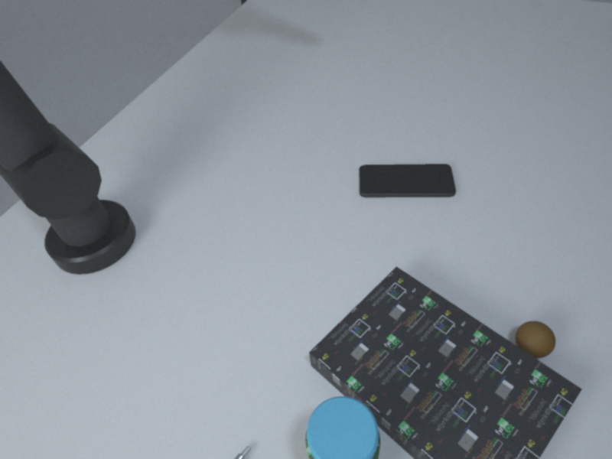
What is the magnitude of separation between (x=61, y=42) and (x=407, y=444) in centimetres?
277.2

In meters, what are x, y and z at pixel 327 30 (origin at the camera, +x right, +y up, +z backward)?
(0.050, 0.457, -1.050)

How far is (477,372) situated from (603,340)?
0.168 metres

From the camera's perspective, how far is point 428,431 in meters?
0.432

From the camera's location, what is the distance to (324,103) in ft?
2.816

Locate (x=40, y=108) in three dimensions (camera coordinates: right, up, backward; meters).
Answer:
(-1.191, 0.545, -2.058)

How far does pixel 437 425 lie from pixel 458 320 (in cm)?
12.0

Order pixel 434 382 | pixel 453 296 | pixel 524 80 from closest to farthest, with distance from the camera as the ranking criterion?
pixel 434 382
pixel 453 296
pixel 524 80

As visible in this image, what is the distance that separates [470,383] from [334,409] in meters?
0.170

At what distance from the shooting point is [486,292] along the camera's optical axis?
565 mm

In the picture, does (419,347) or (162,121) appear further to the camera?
(162,121)

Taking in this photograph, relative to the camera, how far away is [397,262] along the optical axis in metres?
0.605

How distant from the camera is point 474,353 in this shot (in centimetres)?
47.9

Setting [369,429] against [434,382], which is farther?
[434,382]

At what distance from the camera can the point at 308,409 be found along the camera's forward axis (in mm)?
488

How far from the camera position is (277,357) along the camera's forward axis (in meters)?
0.530

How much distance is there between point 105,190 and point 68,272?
16.6cm

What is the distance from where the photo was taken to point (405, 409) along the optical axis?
0.447 m

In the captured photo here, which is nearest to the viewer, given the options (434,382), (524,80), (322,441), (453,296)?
(322,441)

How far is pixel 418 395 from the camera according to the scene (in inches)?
17.91

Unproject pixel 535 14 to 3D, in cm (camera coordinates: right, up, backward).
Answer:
(51.5, 48.2, -102.5)

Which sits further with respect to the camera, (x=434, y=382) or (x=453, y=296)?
(x=453, y=296)

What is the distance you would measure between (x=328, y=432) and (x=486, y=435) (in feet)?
0.559
